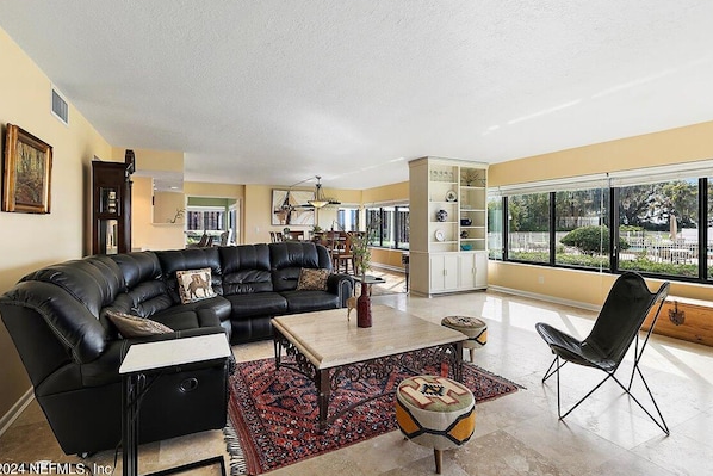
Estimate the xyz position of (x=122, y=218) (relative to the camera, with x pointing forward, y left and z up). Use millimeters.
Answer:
(4320, 2832, 232)

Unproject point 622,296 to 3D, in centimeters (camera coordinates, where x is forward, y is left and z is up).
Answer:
(281, -215, -47)

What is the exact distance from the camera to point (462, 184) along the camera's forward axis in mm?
7092

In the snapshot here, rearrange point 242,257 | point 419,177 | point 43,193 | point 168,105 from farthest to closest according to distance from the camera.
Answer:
point 419,177
point 242,257
point 168,105
point 43,193

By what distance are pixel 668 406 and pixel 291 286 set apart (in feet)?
12.3

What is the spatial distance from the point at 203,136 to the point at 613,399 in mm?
5399

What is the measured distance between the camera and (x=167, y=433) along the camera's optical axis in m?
2.10

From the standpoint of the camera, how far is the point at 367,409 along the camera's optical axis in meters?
2.49

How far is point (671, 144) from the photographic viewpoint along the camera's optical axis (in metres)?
4.39

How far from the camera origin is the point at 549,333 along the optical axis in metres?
2.78

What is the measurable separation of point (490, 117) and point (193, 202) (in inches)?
397

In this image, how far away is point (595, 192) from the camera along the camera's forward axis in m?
5.39

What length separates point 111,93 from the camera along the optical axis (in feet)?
11.2

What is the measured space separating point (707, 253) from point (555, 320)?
1944 millimetres

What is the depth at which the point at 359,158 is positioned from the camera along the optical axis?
640 cm

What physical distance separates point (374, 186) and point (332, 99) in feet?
24.3

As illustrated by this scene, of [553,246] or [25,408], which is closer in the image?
[25,408]

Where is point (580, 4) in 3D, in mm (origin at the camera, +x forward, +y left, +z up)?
(1981, -1274, 1331)

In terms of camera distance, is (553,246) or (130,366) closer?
(130,366)

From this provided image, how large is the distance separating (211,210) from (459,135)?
965 centimetres

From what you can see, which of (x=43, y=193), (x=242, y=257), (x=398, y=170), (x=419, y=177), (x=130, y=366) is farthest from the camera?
(x=398, y=170)

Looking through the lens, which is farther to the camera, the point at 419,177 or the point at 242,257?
the point at 419,177

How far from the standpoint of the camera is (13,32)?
234 cm
